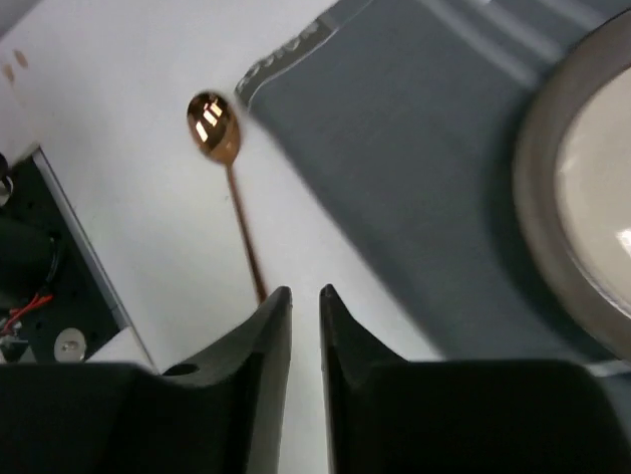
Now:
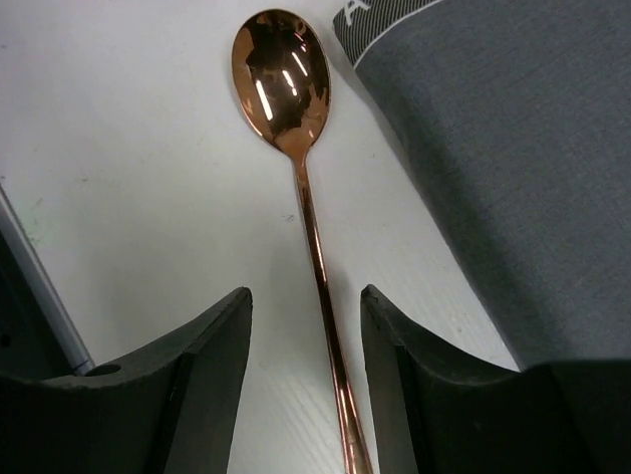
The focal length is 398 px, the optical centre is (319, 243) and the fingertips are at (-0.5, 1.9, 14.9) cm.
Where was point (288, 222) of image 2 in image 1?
[225, 201]
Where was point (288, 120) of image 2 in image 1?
[214, 140]
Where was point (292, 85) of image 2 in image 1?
[212, 122]
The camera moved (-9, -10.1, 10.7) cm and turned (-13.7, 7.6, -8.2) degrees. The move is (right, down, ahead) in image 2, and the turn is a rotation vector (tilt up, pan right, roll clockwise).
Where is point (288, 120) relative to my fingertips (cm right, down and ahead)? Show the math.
Same point in image 1: (214, 140)
Lens distortion: small
Without the rotation = (214, 140) rotated by (13.7, -7.6, 8.2) degrees = (166, 1)
Parallax in x = 166 - 288 = -122 px
Pixels from centre = 166 - 319 = -153 px
Depth = (focal length * move right - pixels from centre * move ahead) / parallax = (398 * (-9) - (-153) * 10.7) / (-122) = (-3582 - (-1637.1)) / (-122) = -1944.9 / (-122) = 15.9 cm
Right of the camera = (x - centre x) * depth / focal length = (288 - 319) * 15.9 / 398 = -1.2 cm
Down from the camera = (y - centre y) * depth / focal length = (120 - 243) * 15.9 / 398 = -4.9 cm
From the fingertips = (right, down, depth) - fingertips = (-1.2, -4.9, 15.9) - (-0.5, 1.9, 14.9) = (-0.7, -6.8, 1.0) cm
Between the fingers? no
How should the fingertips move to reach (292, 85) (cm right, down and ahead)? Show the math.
Same point in image 1: (212, 122)
Lens distortion: small
Without the rotation = (212, 122) rotated by (13.7, -7.6, 8.2) degrees = (165, -23)
Parallax in x = 165 - 292 = -127 px
Pixels from centre = 165 - 319 = -154 px
Depth = (focal length * move right - pixels from centre * move ahead) / parallax = (398 * (-9) - (-154) * 10.7) / (-127) = (-3582 - (-1647.8)) / (-127) = -1934.2 / (-127) = 15.2 cm
Right of the camera = (x - centre x) * depth / focal length = (292 - 319) * 15.2 / 398 = -1.0 cm
Down from the camera = (y - centre y) * depth / focal length = (85 - 243) * 15.2 / 398 = -6.0 cm
From the fingertips = (right, down, depth) - fingertips = (-1.0, -6.0, 15.2) - (-0.5, 1.9, 14.9) = (-0.5, -7.9, 0.3) cm
Between the fingers? no
